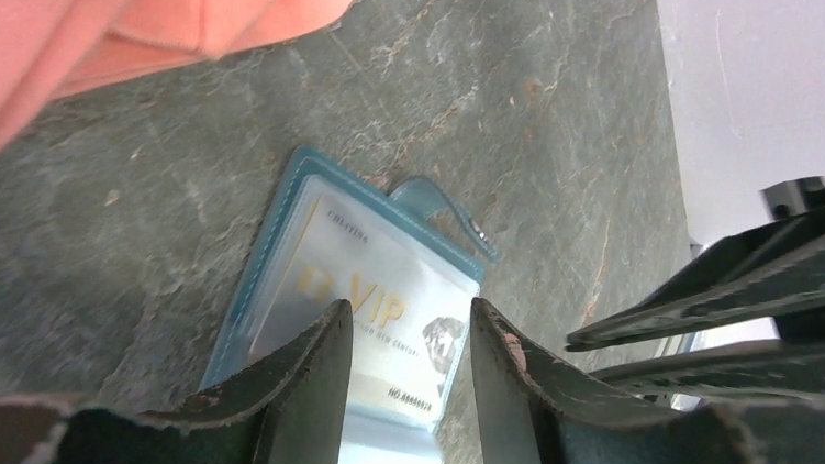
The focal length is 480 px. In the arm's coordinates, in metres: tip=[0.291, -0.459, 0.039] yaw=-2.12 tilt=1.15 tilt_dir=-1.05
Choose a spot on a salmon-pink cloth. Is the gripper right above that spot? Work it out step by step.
Salmon-pink cloth: pixel (40, 41)
Going straight down, the gripper lands at: (373, 307)
Gap right in the picture ≈ -0.094 m
Gap up in the picture ≈ 0.055 m
Picture right, in the arm's axes = (cos(yaw), sin(yaw)) = (cos(-2.12), sin(-2.12)) = (-0.522, -0.853)
Picture up, in the arm's axes = (-sin(yaw), cos(yaw)) = (0.853, -0.522)
Move = gap right * picture right + gap up * picture up = -0.094 * (-0.522, -0.853) + 0.055 * (0.853, -0.522) = (0.096, 0.051) m
Goal = tip + move = (0.291, -0.459) + (0.096, 0.051) = (0.387, -0.408) m
Length of the move = sqrt(0.096^2 + 0.051^2) = 0.109 m
Lined up (within 0.02 m)? 0.109 >= 0.02, so no
